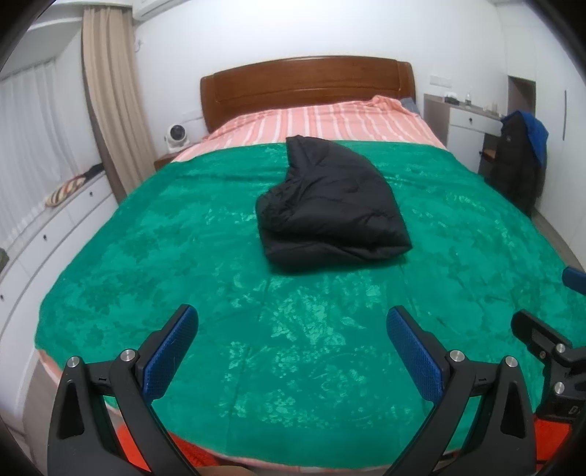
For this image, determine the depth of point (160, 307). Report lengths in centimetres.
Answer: 37.1 centimetres
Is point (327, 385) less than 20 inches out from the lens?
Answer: yes
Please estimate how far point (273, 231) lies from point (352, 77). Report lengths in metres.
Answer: 1.814 metres
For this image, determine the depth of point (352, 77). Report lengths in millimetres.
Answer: 1469 millimetres
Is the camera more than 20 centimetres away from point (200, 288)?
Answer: yes
